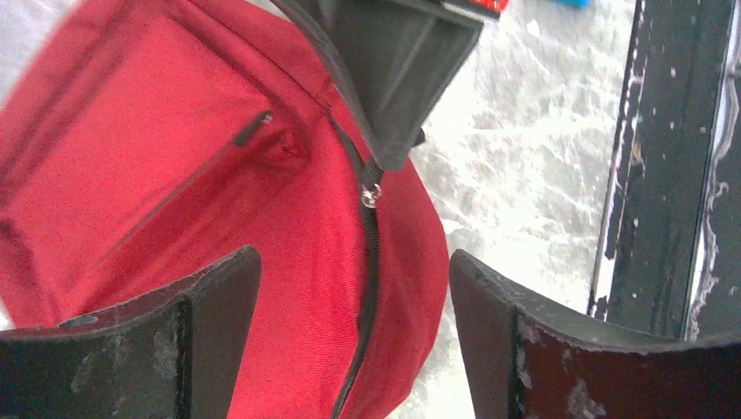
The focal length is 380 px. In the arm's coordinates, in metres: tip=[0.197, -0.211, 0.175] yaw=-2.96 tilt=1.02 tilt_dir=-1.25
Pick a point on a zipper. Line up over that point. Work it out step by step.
Zipper: pixel (370, 254)
Where the gripper would land: (380, 255)
Offset right in the picture ≈ -0.004 m
Offset up in the picture ≈ 0.001 m
Picture right, in the arm's axes = (cos(yaw), sin(yaw)) = (cos(-2.96), sin(-2.96)) = (-0.984, -0.181)
Picture up, in the arm's axes = (-sin(yaw), cos(yaw)) = (0.181, -0.984)
Move = offset right × picture right + offset up × picture up = -0.004 × (-0.984, -0.181) + 0.001 × (0.181, -0.984) = (0.004, 0.000) m
Target = tip + move = (0.197, -0.211) + (0.004, 0.000) = (0.201, -0.211) m
Distance to move = √(0.004² + 0.000²) = 0.004 m
Lined up before the move (within 0.02 m)? 0.004 < 0.02, so yes
